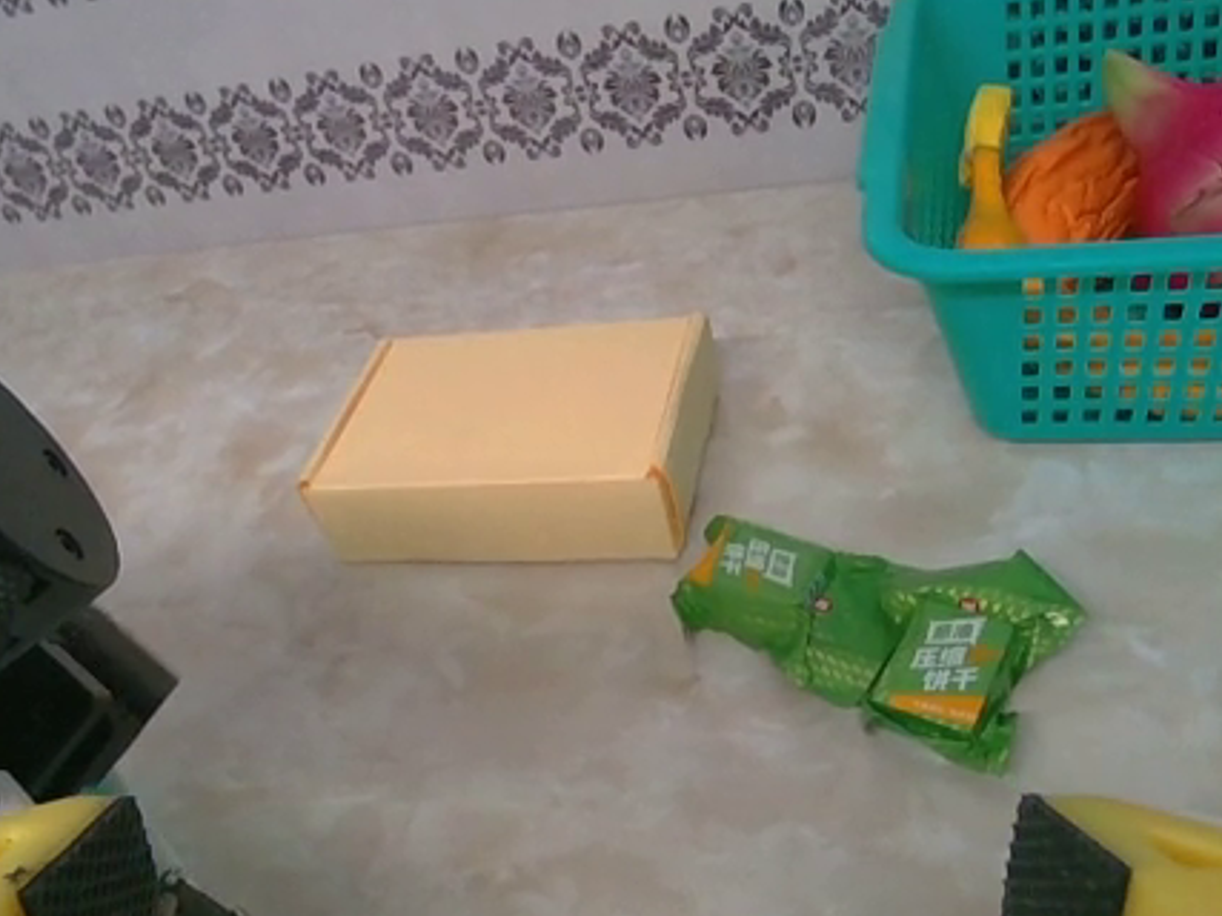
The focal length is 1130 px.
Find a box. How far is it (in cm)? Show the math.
Position in the image: (528, 445)
Edges: (320, 451), (706, 435)
Size in pixels = √((706 - 320)² + (451 - 435)²) = 386 px
Actual size ≈ 15.8 cm
Depth = focal length · actual size / size in pixels = 1130 · 15.8 / 386 = 46.3 cm
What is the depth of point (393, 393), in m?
0.486
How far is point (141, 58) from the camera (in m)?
0.667
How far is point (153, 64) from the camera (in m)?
0.668
